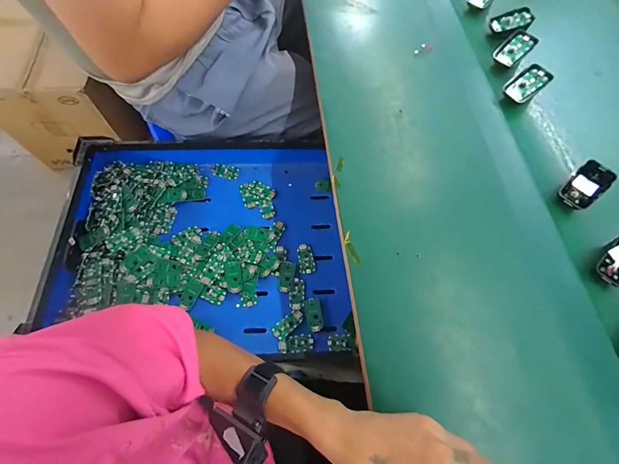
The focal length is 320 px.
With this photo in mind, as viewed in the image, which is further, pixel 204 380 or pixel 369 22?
pixel 369 22

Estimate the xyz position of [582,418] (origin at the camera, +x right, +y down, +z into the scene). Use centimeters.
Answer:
(29.6, 20.2, 34.3)

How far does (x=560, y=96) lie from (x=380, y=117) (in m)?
0.319

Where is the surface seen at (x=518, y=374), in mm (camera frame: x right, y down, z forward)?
(253, 172, 383)

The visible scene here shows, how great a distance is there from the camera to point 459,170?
1.643ft

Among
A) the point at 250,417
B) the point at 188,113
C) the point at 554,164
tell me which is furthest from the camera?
the point at 188,113

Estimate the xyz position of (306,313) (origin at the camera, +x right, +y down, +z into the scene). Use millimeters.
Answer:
(-5, 160, 620)

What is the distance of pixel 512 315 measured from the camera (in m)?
0.410

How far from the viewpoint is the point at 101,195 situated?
67.6 centimetres

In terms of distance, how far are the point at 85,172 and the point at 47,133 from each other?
769 mm

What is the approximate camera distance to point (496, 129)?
1.713 feet

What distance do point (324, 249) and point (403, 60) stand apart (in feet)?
1.284

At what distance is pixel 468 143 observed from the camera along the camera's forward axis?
508 mm

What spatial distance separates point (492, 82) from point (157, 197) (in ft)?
2.298

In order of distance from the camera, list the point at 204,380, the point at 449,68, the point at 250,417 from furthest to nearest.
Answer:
the point at 449,68 > the point at 204,380 > the point at 250,417

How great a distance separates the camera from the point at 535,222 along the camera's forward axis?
43.7cm

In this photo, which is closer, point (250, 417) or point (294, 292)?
point (250, 417)

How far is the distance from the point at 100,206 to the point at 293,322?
47.3cm

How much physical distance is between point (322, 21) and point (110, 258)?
633mm

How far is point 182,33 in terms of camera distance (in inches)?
18.60

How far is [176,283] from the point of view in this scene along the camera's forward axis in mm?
633

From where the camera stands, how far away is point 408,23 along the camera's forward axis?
0.622m
